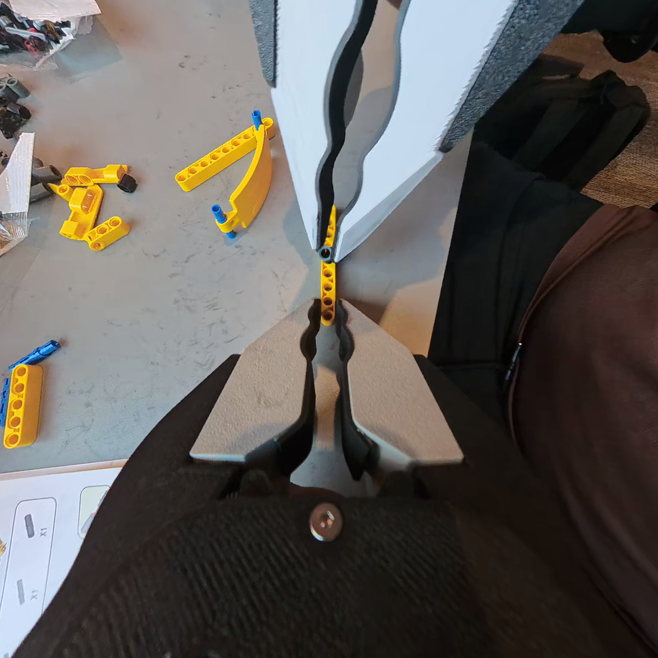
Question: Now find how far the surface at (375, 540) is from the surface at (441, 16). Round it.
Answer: Approximately 0.12 m

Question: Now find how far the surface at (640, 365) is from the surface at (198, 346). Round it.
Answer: Approximately 0.24 m

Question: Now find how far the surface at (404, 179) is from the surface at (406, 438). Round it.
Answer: Approximately 0.09 m

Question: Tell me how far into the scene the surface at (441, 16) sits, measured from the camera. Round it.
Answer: Approximately 0.07 m

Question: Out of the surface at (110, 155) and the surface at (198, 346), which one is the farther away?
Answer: The surface at (110, 155)

